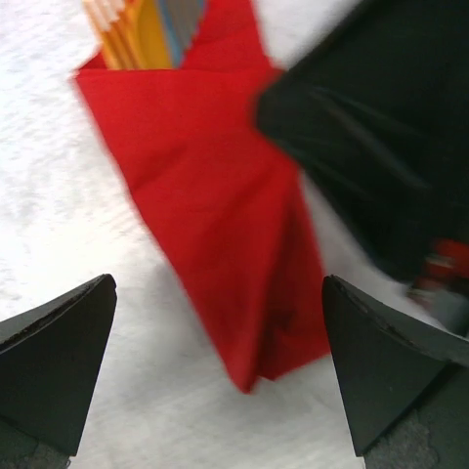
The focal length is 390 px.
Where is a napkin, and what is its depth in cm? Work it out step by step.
Pixel: (216, 215)
Edges: (176, 70), (314, 359)
Span in pixels = √((314 − 176)² + (359 − 70)²) = 320 px
Physical span ≈ 14.2 cm
Distance = focal length × physical span / span in pixels = 390 × 14.2 / 320 = 17.3 cm
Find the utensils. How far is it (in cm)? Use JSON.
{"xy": [142, 35], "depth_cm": 16.5}
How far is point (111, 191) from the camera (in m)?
0.18
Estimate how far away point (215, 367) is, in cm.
18.7
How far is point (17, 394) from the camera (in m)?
0.08
